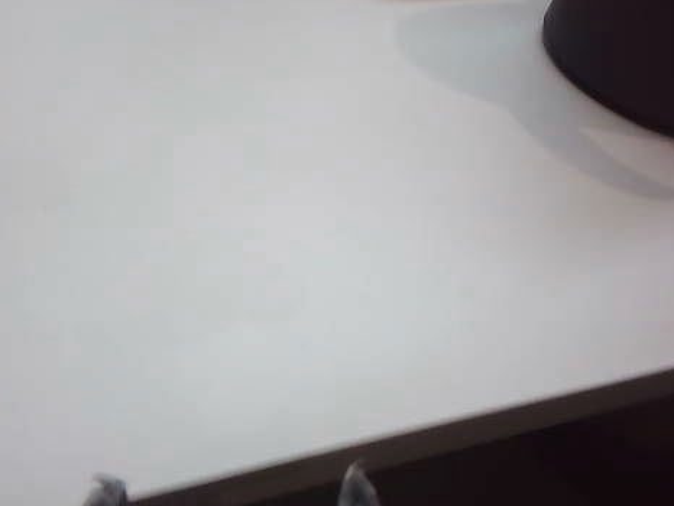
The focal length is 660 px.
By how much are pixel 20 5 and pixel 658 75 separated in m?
0.33

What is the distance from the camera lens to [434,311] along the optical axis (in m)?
0.24

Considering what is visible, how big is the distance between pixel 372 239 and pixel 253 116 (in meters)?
0.09

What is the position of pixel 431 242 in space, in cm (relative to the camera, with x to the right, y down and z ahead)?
(3.8, -0.4, 26.9)

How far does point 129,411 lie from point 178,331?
32mm

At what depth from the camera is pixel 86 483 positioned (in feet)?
0.59

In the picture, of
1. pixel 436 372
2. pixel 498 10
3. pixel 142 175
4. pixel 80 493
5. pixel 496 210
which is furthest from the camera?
pixel 498 10

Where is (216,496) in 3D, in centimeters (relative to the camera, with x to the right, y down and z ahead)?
(-3.5, 7.1, 19.4)

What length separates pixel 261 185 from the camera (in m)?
0.27

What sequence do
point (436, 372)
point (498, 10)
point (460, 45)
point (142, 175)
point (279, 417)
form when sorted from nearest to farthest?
point (279, 417)
point (436, 372)
point (142, 175)
point (460, 45)
point (498, 10)

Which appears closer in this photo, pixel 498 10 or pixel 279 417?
pixel 279 417

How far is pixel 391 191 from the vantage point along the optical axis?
0.29 metres

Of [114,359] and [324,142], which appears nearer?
[114,359]

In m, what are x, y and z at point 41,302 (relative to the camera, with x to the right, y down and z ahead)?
(-0.099, 0.017, 0.216)

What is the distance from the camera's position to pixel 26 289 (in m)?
0.22

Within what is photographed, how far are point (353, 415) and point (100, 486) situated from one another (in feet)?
0.25

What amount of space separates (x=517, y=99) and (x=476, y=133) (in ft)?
0.15

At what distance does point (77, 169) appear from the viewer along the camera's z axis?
0.26 meters

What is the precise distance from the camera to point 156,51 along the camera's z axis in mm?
326

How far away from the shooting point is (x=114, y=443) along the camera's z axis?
0.622 feet

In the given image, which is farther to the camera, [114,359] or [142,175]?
[142,175]

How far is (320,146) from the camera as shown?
0.30 meters

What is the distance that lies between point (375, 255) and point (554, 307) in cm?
7.0
